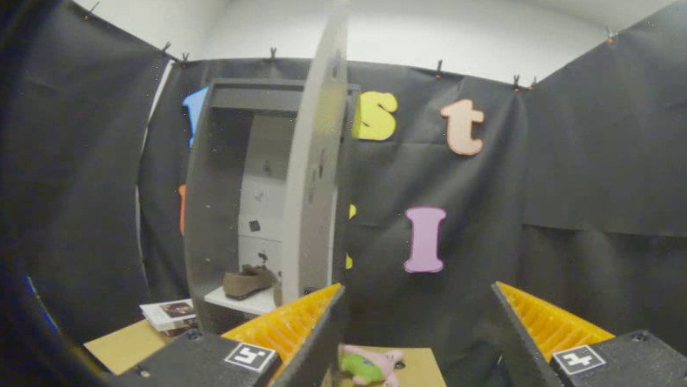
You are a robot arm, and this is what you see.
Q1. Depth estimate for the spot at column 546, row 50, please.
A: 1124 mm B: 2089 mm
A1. A

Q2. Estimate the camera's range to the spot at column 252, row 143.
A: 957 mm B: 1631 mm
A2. A

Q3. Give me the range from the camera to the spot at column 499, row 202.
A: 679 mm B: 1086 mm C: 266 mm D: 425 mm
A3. B

